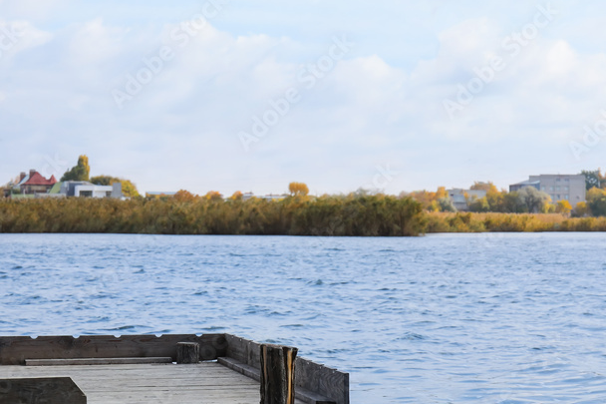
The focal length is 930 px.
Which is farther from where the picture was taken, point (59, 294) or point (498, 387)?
point (59, 294)

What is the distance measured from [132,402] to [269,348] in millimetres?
1336

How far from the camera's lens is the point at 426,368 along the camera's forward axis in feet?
61.6

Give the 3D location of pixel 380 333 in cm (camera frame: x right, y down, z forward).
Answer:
(201, 343, 2430)

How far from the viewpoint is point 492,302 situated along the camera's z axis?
1338 inches

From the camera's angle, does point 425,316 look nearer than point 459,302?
Yes

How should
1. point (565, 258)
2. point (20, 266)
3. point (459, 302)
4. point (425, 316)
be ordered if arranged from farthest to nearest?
point (565, 258) > point (20, 266) > point (459, 302) > point (425, 316)

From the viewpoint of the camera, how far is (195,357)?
10035 millimetres

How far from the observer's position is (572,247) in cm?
7815

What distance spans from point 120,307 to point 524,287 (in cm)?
1849

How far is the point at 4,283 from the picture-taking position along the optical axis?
38.0m

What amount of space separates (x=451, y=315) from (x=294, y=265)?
2073cm

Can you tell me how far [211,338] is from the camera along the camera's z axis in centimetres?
1035

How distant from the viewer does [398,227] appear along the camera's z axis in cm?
7606

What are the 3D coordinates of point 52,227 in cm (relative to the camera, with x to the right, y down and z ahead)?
(-2147, 219, 7826)

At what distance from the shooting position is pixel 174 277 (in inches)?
1658

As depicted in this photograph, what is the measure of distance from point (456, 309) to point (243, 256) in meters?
25.2

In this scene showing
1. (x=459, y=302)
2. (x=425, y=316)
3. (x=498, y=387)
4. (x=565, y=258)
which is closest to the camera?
(x=498, y=387)

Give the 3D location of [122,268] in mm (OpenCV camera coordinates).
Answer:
(-9031, 3327, 45805)

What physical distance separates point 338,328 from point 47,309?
31.8 ft

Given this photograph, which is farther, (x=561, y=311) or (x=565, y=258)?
(x=565, y=258)

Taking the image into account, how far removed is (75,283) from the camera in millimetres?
37826

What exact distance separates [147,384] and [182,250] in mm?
51926
